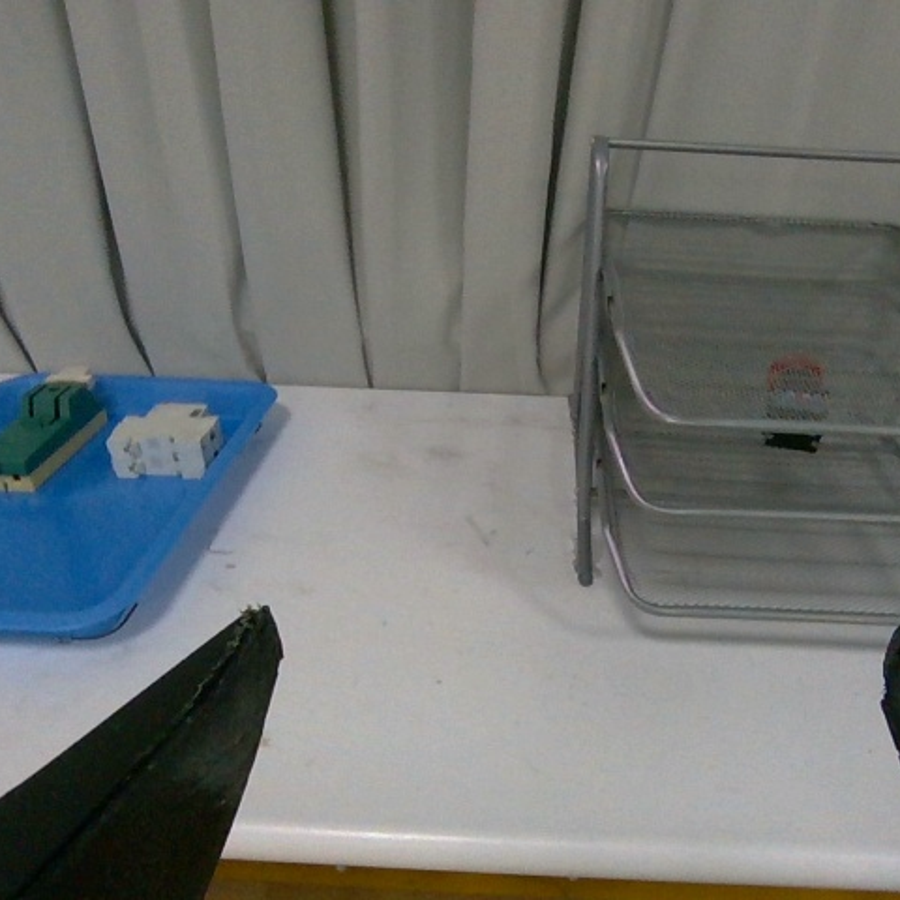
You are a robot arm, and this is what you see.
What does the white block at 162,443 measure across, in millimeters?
Close to 85 millimeters.
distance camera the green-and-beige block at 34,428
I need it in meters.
0.604 meters from the camera.
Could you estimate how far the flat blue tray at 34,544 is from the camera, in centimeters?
I'd say 52.3 centimeters.
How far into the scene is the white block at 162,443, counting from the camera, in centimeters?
The camera is 58.3 centimeters from the white block at 162,443.
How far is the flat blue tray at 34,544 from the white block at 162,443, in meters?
It comes to 0.114 meters.
